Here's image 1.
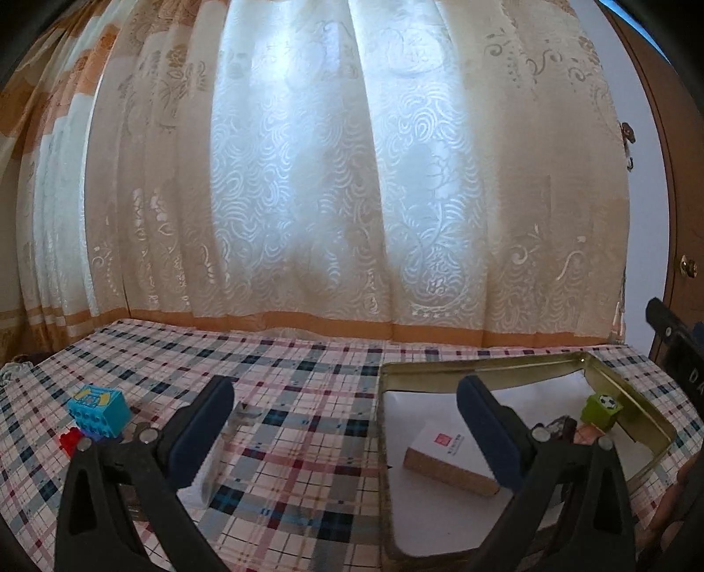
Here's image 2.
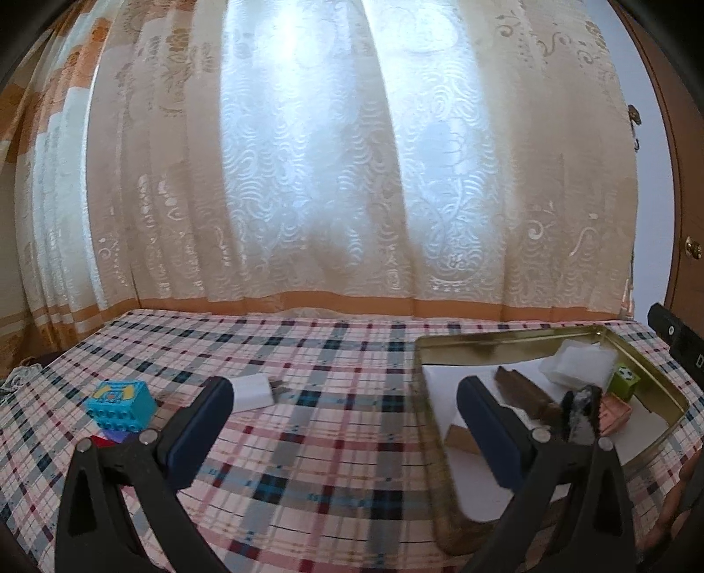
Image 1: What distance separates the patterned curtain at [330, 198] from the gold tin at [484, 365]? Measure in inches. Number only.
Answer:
11.4
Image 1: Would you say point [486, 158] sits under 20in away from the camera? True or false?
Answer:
True.
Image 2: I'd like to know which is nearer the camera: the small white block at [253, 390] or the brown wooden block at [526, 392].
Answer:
brown wooden block
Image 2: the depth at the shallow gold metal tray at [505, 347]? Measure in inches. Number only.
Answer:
10.3
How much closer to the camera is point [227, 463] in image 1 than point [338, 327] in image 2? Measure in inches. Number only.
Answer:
8.6
